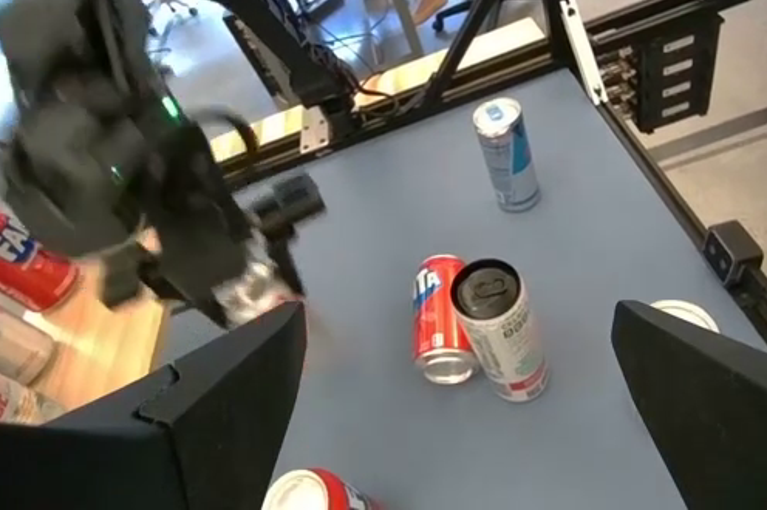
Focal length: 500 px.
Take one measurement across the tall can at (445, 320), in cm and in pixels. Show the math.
Real size ≈ 12.9 cm
Opposite edges: (445, 255), (445, 384)
Size in pixels = 384 - 255 = 129 px
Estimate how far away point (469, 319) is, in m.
0.363
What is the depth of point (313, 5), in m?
3.148
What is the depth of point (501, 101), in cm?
56.2
